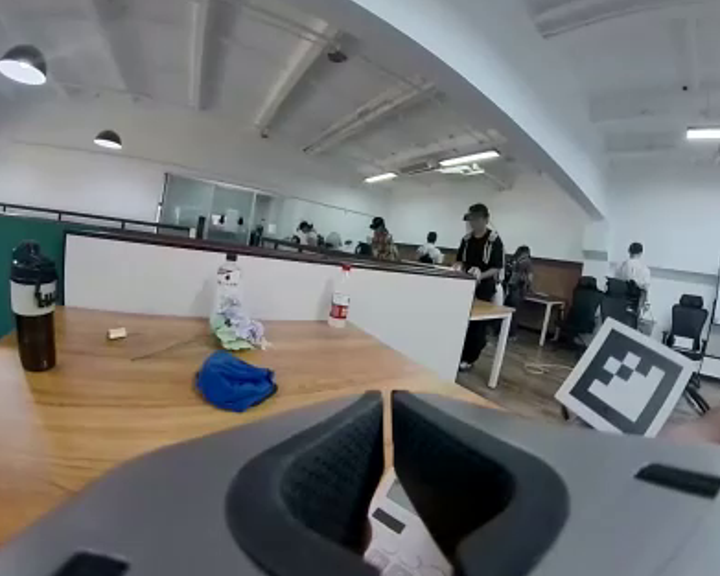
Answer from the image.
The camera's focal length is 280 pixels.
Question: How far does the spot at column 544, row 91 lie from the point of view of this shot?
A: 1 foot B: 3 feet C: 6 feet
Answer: C: 6 feet

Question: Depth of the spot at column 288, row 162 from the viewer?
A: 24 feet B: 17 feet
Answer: B: 17 feet

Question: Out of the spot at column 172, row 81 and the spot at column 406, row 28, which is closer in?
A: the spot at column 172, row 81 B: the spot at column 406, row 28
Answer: B: the spot at column 406, row 28

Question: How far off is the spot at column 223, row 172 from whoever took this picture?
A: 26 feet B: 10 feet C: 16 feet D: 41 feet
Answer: C: 16 feet

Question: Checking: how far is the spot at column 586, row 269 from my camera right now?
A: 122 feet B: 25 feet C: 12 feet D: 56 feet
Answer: C: 12 feet

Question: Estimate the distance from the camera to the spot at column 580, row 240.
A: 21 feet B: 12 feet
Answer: B: 12 feet

